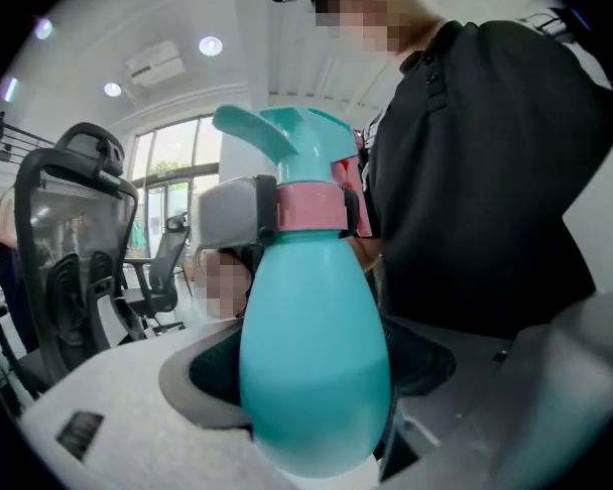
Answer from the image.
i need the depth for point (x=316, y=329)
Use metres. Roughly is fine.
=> approx. 0.06 m
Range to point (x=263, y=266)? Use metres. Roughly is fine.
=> approx. 0.09 m
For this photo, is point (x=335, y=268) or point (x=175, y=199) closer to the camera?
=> point (x=335, y=268)
